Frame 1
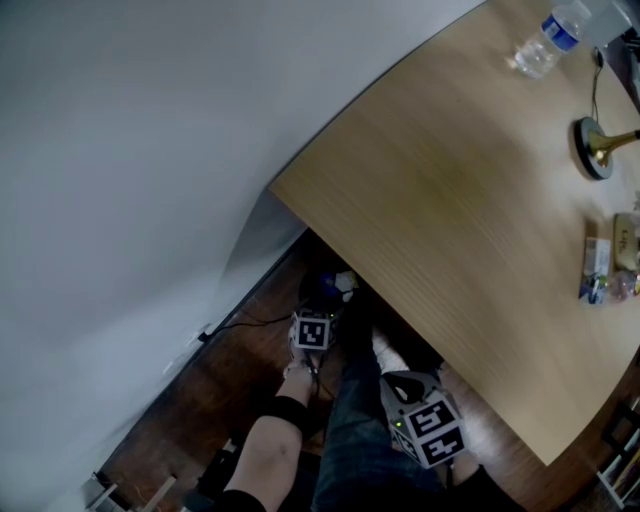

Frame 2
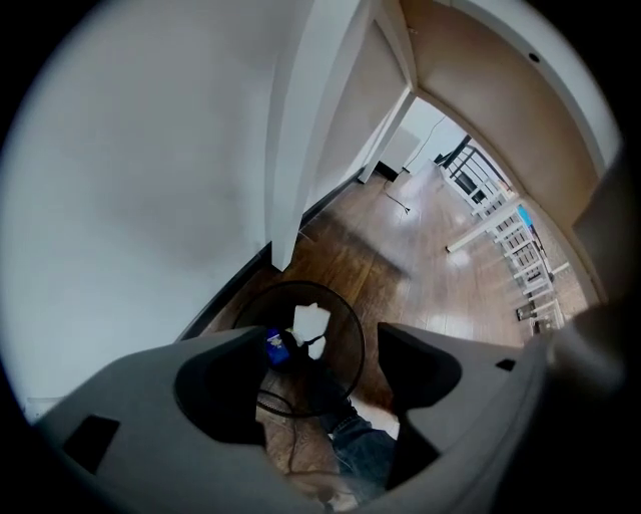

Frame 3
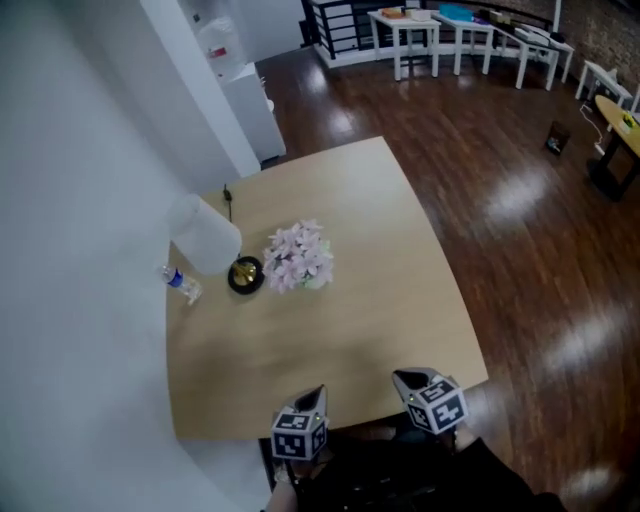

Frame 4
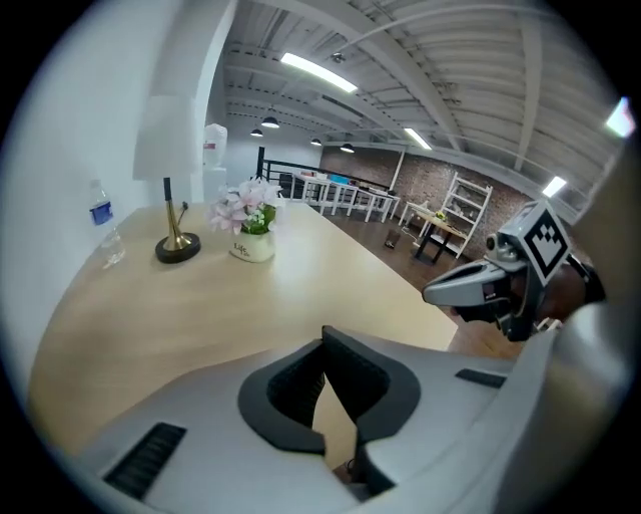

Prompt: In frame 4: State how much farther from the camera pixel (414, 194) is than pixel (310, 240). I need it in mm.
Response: roughly 3762 millimeters

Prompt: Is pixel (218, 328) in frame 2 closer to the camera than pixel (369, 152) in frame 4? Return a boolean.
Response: true

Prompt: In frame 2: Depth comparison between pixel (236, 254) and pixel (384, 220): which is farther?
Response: pixel (384, 220)

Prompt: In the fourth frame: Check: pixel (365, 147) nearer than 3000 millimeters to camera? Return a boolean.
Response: false

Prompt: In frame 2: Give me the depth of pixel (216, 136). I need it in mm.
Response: roughly 129 millimeters

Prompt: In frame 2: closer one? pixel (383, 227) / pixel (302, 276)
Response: pixel (302, 276)

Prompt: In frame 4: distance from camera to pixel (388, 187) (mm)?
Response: roughly 4803 millimeters

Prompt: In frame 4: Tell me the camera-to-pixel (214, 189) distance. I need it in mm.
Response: roughly 1372 millimeters

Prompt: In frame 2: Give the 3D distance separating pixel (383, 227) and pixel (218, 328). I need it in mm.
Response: roughly 946 millimeters

